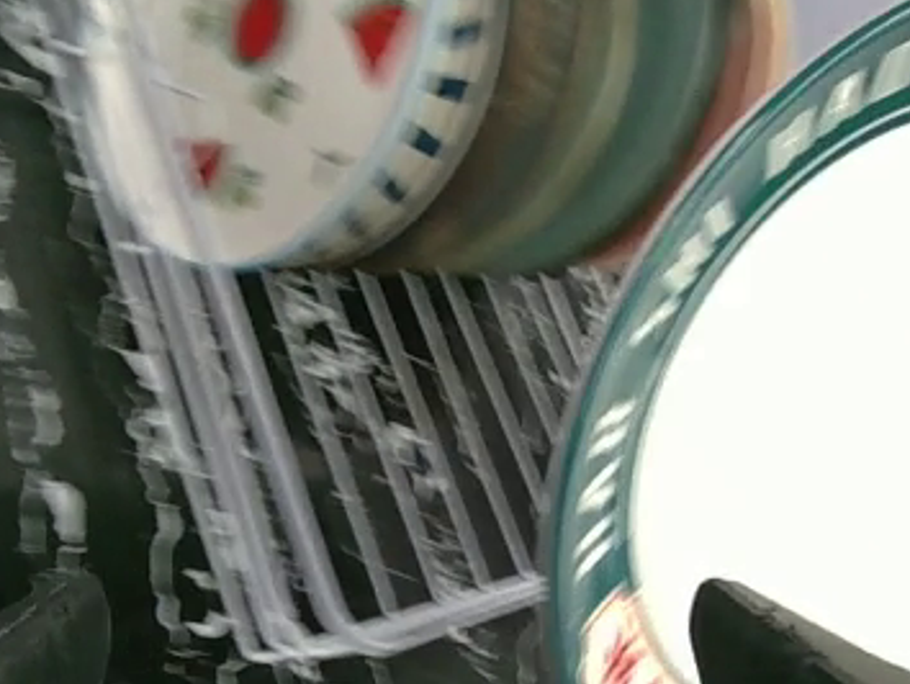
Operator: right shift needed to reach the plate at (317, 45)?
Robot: no
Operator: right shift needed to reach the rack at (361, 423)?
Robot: no
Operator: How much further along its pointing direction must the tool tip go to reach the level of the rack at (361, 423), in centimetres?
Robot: 27.1 centimetres
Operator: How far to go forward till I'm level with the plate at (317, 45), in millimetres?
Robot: 313 millimetres
